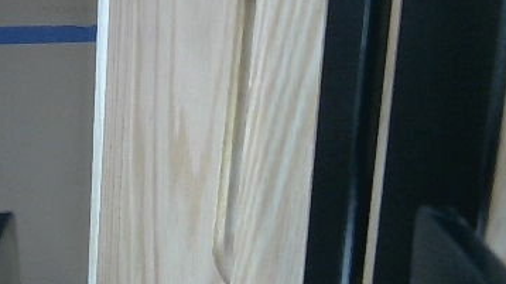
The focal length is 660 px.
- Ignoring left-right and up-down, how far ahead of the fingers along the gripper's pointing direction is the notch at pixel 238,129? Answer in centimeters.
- Around 9.3 cm
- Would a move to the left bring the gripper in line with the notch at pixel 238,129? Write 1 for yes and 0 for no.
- 0
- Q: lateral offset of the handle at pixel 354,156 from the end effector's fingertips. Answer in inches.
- 1.1 in right
